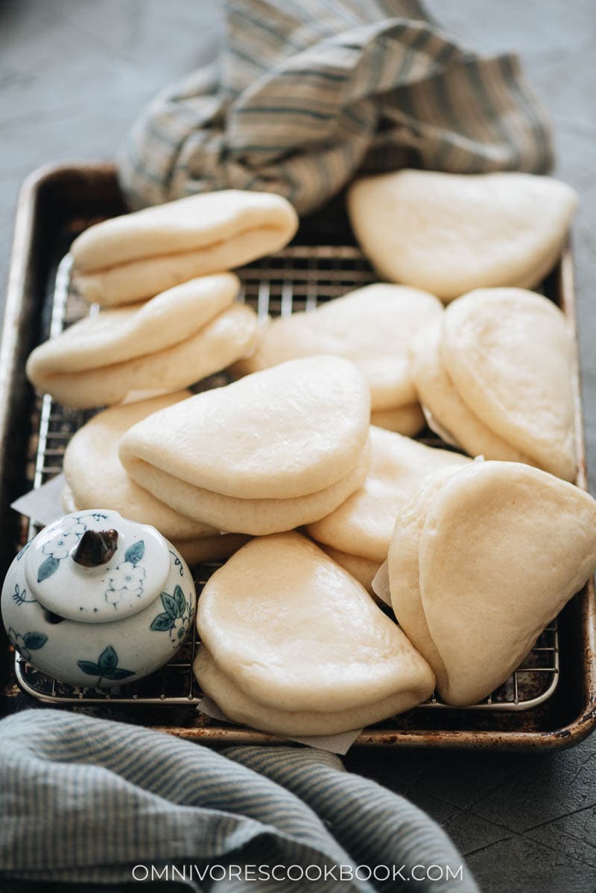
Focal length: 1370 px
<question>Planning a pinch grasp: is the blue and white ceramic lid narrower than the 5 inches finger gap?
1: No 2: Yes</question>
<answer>2</answer>
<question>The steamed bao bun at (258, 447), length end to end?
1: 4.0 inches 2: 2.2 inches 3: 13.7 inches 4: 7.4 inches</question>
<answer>1</answer>
